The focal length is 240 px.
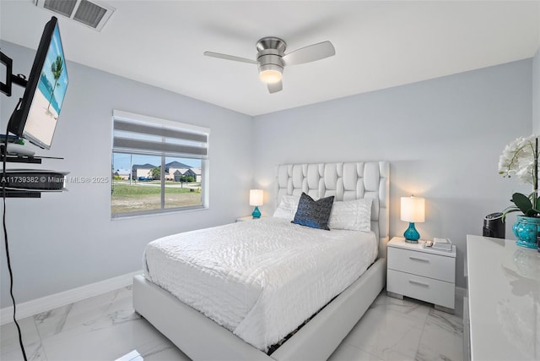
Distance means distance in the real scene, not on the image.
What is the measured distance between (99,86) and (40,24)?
784mm

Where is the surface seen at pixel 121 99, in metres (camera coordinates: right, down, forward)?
(-1.78, -0.97, 2.88)

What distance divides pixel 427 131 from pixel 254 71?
2.13 meters

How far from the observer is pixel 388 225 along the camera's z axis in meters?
3.04

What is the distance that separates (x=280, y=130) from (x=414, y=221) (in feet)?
8.16

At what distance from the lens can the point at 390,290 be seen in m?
2.67

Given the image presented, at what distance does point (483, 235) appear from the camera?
1913 millimetres

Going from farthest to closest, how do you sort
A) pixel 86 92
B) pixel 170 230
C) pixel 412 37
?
pixel 170 230
pixel 86 92
pixel 412 37

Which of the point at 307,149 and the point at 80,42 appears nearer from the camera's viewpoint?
the point at 80,42

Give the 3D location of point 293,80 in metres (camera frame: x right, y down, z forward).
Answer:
(0.28, -1.21, 2.93)

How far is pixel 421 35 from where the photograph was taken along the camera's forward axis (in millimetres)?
1987

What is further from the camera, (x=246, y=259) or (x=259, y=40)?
(x=259, y=40)

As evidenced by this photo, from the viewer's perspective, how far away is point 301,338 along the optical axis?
1.44m

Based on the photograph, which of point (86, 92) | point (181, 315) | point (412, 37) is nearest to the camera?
point (181, 315)

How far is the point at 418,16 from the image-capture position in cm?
178

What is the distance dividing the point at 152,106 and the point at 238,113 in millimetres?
1544

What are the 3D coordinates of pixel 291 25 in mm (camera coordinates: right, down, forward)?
(169, -1216, 1896)

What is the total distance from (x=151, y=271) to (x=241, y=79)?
2271 millimetres

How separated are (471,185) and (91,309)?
4.11 meters

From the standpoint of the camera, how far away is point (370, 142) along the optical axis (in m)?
3.25

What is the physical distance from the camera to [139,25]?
193 centimetres

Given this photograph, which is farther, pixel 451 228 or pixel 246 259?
pixel 451 228

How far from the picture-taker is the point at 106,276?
2.77m
